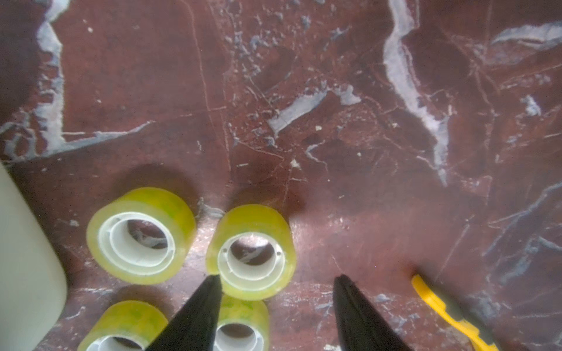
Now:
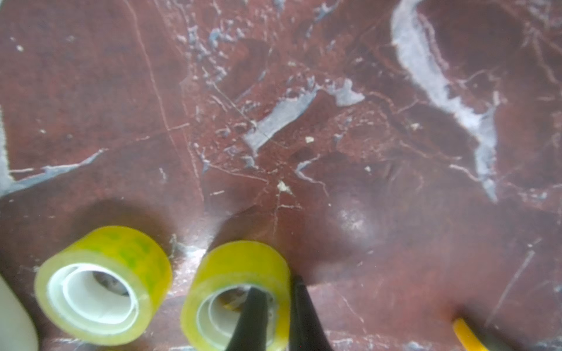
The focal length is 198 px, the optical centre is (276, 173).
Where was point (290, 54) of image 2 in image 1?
[310, 62]
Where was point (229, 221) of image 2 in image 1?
[249, 189]
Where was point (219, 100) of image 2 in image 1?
[253, 90]
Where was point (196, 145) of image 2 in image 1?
[230, 124]
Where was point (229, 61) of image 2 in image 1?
[264, 61]
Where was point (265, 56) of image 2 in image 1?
[291, 61]
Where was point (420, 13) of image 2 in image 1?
[404, 44]
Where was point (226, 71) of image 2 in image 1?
[260, 68]
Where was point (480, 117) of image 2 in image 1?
[439, 122]
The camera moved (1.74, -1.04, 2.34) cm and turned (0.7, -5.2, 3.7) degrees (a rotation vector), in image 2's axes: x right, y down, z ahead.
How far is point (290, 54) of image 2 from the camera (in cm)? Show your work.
Match in image 1: (310, 62)
Lens distortion: small, but non-square pixels can throw off triangulation
Estimated depth ≈ 7.5 cm
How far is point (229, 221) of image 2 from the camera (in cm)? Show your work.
Match in image 1: (249, 189)
Lens distortion: small
With the camera's turn undone = (249, 189) rotated by (-0.7, 5.2, -3.7) degrees = (268, 192)
Parallax in x = 268 - 229 = 39 px
Pixels from centre = 268 - 276 = -8 px
Depth = (focal length * move right - pixels from centre * move ahead) / parallax = (198 * 1.74 - (-8) * 2.34) / 39 = (344.52 - (-18.72)) / 39 = 363.24 / 39 = 9.3 cm
